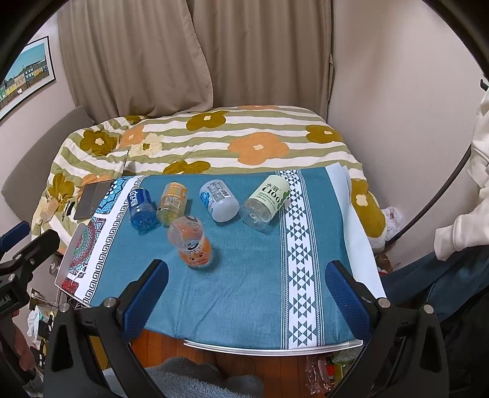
Operator: Is it wrong to say the white-blue cup at (x=218, y=200) isn't to the right of the blue cup at (x=141, y=208)?
Robot: Yes
Operator: Suppose the robot picks up the orange cup at (x=191, y=242), then the green-white cup at (x=266, y=202). Which way does its hand move between the picks, left or right?
Robot: Right
Operator: In the camera's image, would moving the orange cup at (x=191, y=242) straight to the left head it toward the green-white cup at (x=266, y=202)?
Robot: No
Operator: If the image were flipped left-to-right, on which side of the white-blue cup at (x=218, y=200) would the blue cup at (x=141, y=208) be, left or right?
Robot: Right
